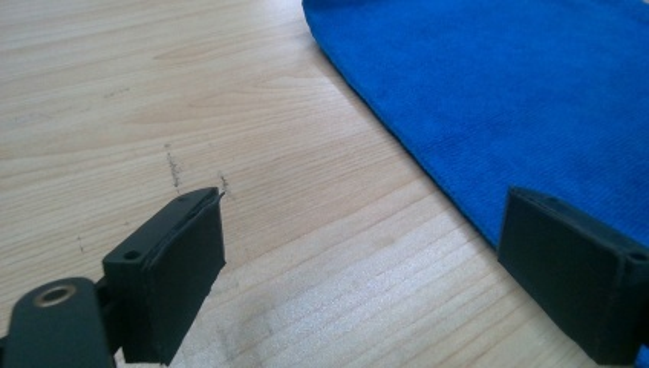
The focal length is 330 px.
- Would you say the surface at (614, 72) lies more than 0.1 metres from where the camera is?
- yes
